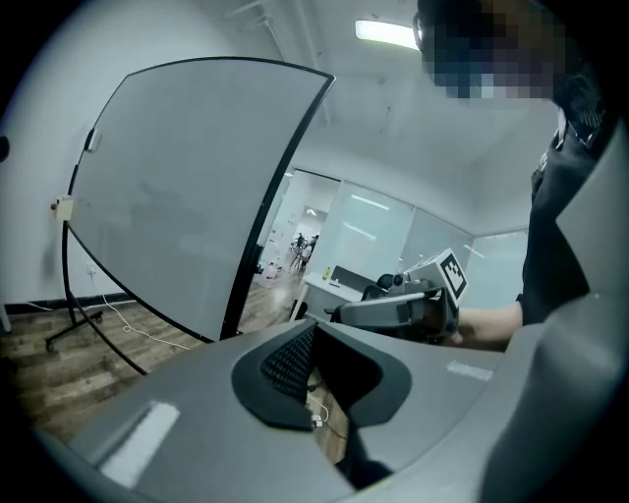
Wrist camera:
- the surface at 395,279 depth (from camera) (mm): 226
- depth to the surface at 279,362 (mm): 66
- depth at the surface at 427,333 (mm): 152
